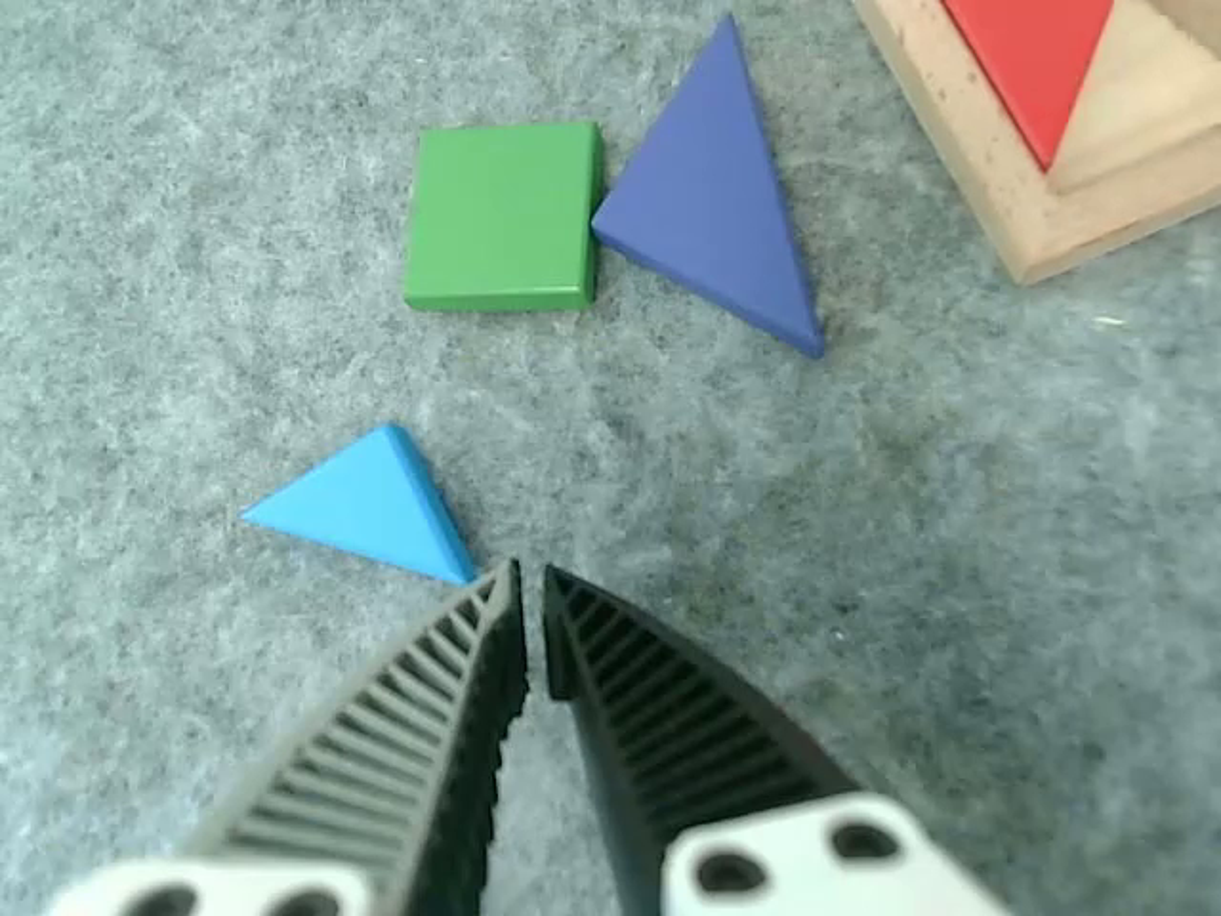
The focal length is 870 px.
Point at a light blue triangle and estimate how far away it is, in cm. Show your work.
Position in the image: (363, 506)
Endpoints: (356, 553), (395, 423)
Apparent size = √((395 − 356)² + (553 − 423)²) = 136 px
True size ≈ 2.4 cm
Distance from the camera = focal length × true size ÷ apparent size = 870 × 2.4 ÷ 136 = 15.4 cm
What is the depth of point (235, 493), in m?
0.164
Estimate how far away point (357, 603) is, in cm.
15.6
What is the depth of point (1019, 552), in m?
0.138
